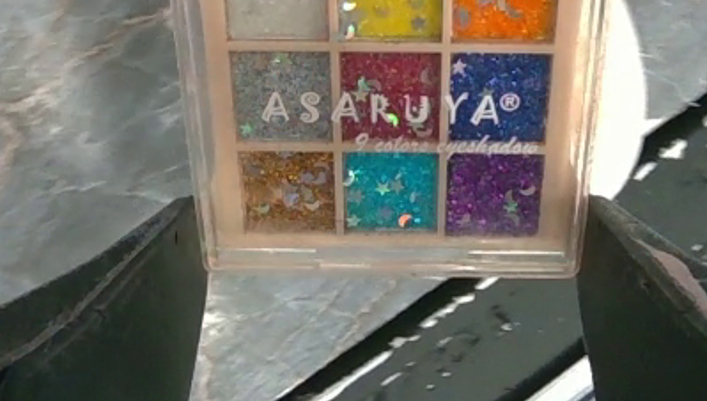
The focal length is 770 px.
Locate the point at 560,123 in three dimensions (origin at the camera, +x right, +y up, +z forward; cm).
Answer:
(3.6, 1.3, 13.0)

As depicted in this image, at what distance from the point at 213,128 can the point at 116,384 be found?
49mm

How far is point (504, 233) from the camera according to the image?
140 mm

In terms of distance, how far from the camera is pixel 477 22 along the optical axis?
12.2 centimetres

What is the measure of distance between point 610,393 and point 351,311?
0.12 metres

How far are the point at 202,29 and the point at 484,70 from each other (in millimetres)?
47

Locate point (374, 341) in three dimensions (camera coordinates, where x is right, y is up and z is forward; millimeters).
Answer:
(7, -42, 239)

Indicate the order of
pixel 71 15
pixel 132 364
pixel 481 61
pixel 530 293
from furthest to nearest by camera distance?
pixel 530 293 > pixel 71 15 > pixel 481 61 > pixel 132 364

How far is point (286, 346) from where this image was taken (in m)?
0.23

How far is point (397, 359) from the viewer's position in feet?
0.79

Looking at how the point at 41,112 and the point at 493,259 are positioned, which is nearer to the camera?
the point at 493,259

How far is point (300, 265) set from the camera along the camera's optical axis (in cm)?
14.6

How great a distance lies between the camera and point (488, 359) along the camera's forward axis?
249 mm

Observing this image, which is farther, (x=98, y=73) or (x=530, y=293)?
(x=530, y=293)

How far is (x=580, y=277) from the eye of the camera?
13.9cm

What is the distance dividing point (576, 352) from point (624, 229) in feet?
0.49

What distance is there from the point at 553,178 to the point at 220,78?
61mm

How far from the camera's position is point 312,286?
0.23m

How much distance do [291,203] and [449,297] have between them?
0.11 m

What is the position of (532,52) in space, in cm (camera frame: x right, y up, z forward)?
(3.0, 2.5, 12.4)

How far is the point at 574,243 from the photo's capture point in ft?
0.45

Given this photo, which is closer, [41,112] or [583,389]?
[41,112]

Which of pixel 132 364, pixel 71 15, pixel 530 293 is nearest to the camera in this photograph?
pixel 132 364
